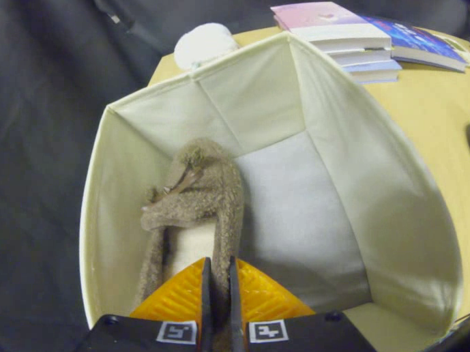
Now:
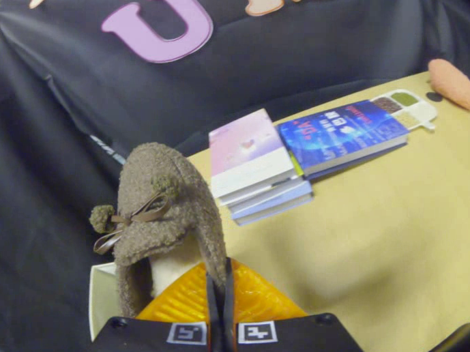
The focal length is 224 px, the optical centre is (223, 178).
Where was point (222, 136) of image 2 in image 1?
[288, 9]
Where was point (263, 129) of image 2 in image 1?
[340, 11]
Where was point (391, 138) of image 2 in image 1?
[456, 60]
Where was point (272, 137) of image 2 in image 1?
[353, 16]
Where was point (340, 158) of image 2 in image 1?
[422, 52]
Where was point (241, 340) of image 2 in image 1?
on the gripper
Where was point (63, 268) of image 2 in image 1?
[50, 163]
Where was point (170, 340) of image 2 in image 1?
on the gripper
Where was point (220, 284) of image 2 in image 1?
on the gripper
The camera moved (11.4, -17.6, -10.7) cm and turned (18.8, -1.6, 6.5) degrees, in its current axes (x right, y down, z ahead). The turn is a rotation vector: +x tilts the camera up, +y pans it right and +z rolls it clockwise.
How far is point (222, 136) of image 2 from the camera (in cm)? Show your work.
In image 1: (288, 9)
Lens distortion: too large to triangulate
Depth ≈ 54.2 cm
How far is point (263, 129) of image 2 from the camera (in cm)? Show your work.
In image 1: (340, 11)
Lens distortion: too large to triangulate
Depth ≈ 48.7 cm
